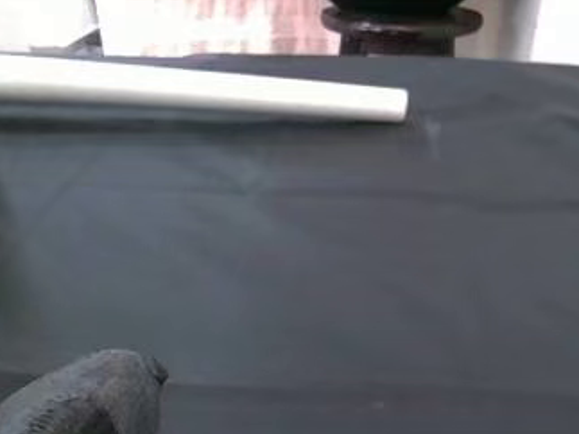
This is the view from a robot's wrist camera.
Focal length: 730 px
Question: For this photo, is the spot at pixel (x=251, y=101) or the spot at pixel (x=153, y=427) closer to the camera?
Answer: spot at pixel (x=153, y=427)

Question: What is the distance between the camera and the spot at pixel (x=214, y=42) in inches? No need to be exact. Just the number.
Answer: 59

Question: Taking 5 inches as the threshold, is the spot at pixel (x=474, y=391) beyond it from the camera? (yes/no)
Answer: Yes

Question: the spot at pixel (x=51, y=260) or the spot at pixel (x=262, y=393) nearer to camera
Answer: spot at pixel (x=262, y=393)

Question: what's the real distance the spot at pixel (x=214, y=42) to the spot at pixel (x=251, y=101)
Measure in inches. No need to be exact. Just the number.
Answer: 37

